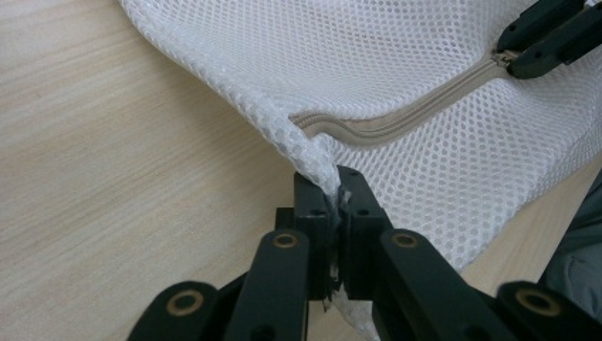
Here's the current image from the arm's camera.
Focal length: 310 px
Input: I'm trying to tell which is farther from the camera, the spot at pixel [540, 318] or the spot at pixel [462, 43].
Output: the spot at pixel [462, 43]
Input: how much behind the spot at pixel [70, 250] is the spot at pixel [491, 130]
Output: 49 millimeters
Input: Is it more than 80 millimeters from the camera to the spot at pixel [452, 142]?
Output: yes
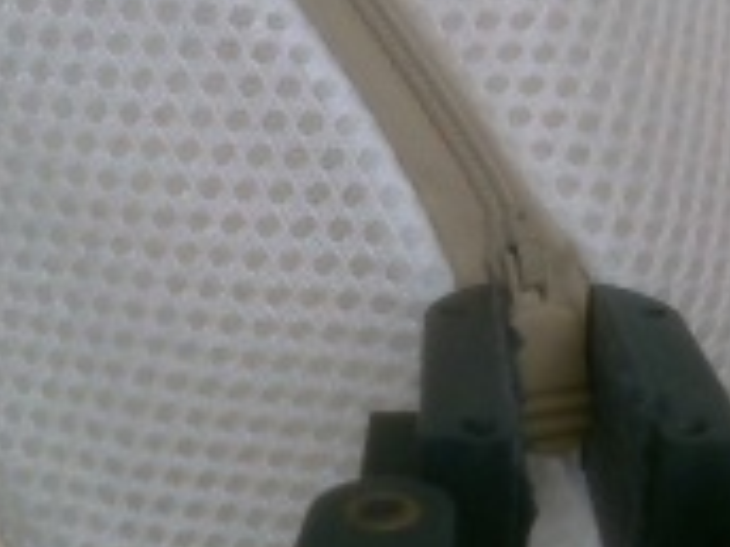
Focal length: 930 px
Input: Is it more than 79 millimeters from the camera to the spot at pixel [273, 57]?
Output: yes
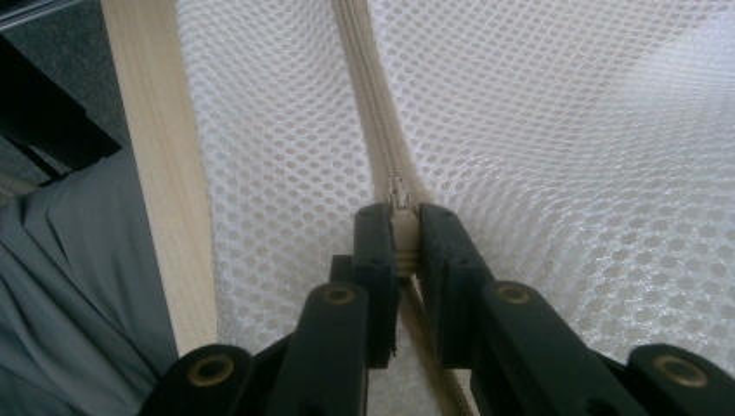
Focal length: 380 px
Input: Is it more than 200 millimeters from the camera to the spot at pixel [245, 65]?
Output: no
